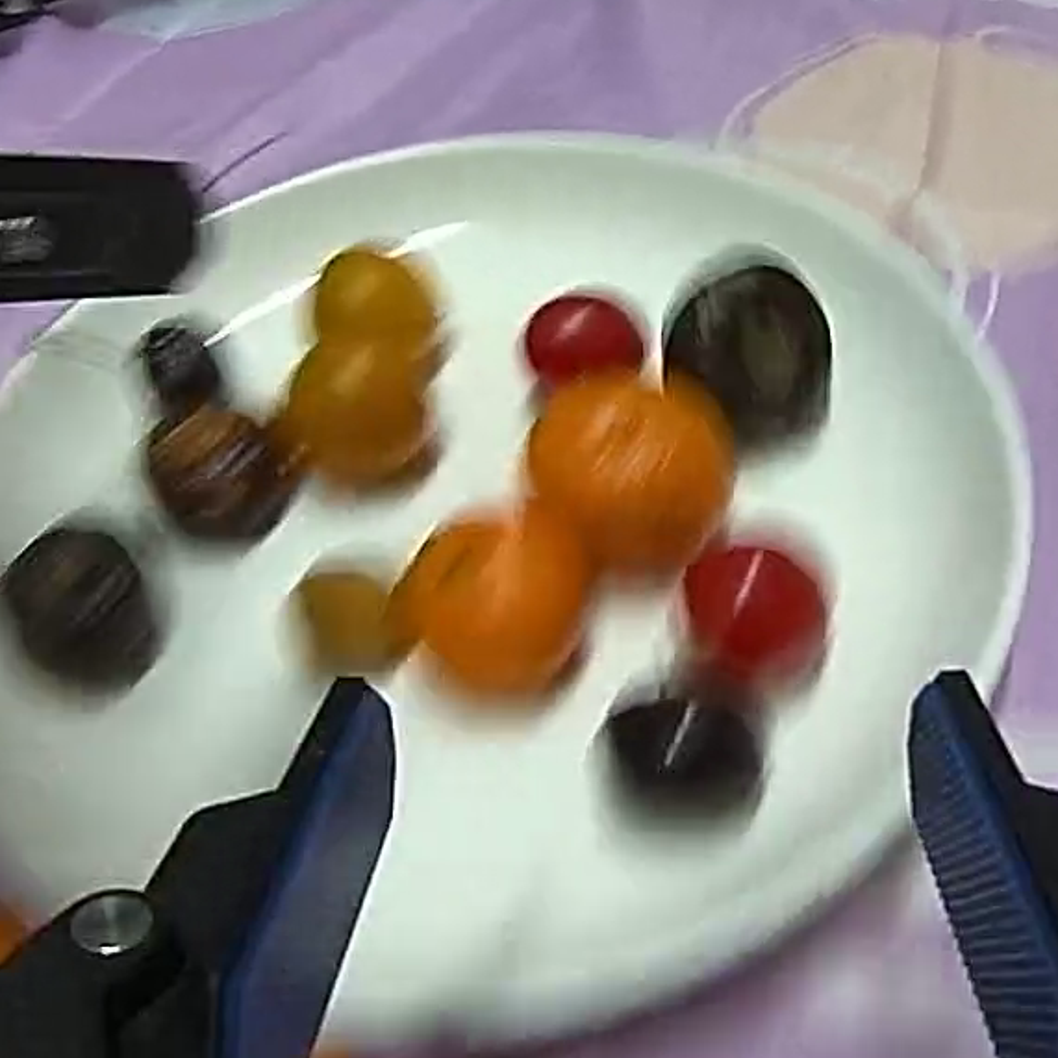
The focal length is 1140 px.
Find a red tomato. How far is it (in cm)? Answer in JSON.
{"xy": [751, 603], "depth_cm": 21.3}
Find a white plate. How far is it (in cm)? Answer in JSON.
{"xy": [525, 912], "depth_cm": 19.4}
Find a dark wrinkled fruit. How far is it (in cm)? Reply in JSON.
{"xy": [73, 593], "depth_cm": 22.6}
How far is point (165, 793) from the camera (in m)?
0.214
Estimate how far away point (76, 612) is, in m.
0.223
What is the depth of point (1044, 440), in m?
0.275
